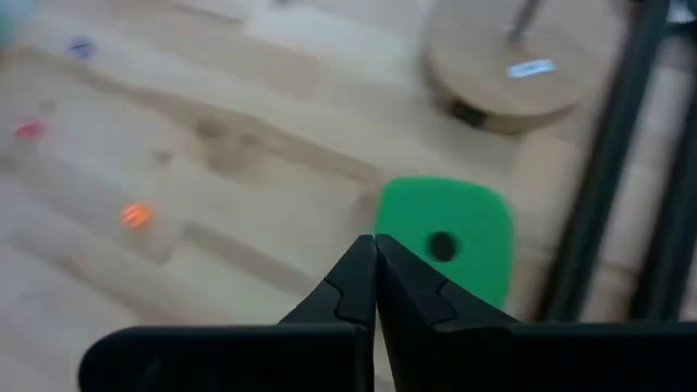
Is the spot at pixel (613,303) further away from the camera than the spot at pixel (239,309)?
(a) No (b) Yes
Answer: a
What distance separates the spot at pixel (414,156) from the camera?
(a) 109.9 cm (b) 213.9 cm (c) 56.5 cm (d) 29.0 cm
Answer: d
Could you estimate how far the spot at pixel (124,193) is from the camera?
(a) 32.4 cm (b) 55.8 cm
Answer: a
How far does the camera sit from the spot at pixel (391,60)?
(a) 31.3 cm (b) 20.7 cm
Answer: a
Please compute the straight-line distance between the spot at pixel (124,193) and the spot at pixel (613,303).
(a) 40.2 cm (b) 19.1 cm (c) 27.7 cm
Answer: a
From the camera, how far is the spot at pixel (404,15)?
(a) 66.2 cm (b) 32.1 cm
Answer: b
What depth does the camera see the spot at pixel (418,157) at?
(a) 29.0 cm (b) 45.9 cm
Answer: a
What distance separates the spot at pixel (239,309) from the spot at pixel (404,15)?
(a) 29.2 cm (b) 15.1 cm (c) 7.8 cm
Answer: a
